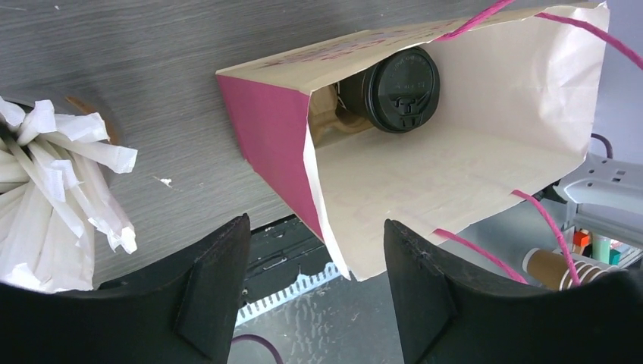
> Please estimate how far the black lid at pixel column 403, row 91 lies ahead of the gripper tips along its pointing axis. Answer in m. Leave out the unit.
0.207
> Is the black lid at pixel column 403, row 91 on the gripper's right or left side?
right
